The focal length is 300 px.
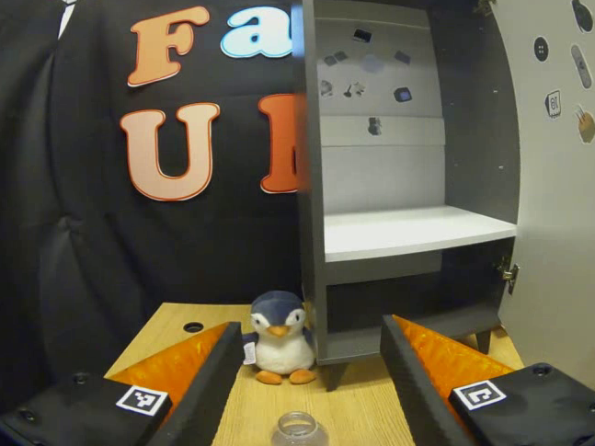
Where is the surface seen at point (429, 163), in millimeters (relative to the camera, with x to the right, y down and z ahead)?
(330, -163, 668)

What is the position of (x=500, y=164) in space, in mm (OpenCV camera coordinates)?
(383, -114, 446)

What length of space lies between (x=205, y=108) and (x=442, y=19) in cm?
72.8

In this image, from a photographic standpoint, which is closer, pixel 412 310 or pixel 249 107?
pixel 412 310

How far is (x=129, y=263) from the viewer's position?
927 mm

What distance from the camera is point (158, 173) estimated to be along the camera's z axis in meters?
0.822

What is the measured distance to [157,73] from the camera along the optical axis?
0.749 m

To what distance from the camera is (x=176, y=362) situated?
10.7 centimetres

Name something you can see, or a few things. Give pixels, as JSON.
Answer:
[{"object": "bottle", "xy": [300, 444]}]

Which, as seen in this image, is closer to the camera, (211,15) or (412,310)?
(412,310)

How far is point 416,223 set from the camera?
1.683 ft

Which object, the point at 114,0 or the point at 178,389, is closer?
the point at 178,389

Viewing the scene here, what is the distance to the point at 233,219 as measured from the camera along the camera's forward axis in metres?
0.864

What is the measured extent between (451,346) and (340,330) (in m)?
0.422

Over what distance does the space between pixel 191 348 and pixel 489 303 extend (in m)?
0.584

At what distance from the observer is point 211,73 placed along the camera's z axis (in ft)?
2.509

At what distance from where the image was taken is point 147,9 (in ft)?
2.209

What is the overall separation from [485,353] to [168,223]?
936 mm
